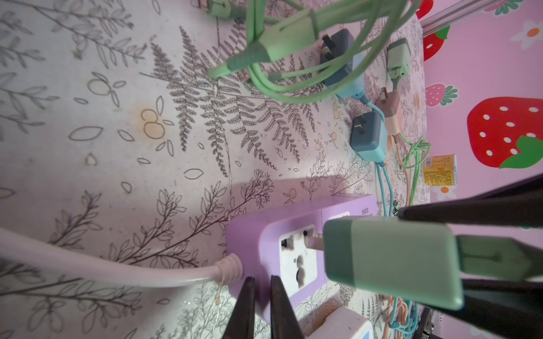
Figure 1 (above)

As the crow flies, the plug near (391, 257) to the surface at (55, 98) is 0.137 meters.
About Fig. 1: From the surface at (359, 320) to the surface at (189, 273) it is 0.174 meters.
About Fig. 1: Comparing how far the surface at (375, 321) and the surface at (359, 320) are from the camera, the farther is the surface at (375, 321).
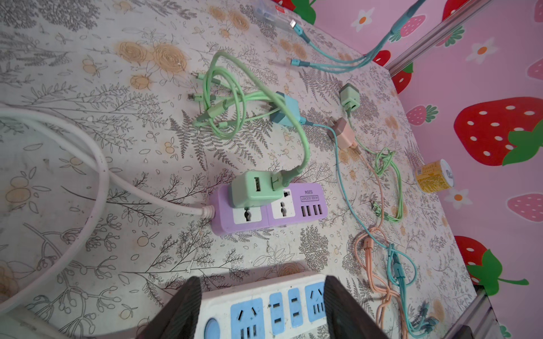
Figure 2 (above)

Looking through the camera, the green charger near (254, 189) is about 0.168 meters away.
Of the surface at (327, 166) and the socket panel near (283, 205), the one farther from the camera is the surface at (327, 166).
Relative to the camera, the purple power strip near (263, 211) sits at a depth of 0.220 meters.
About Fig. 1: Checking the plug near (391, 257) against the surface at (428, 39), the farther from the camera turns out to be the surface at (428, 39).
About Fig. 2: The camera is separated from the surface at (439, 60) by 0.628 meters.
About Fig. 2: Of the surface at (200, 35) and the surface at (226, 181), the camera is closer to the surface at (226, 181).
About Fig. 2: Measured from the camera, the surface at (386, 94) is 0.618 meters away.
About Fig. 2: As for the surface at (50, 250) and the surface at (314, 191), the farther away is the surface at (314, 191).
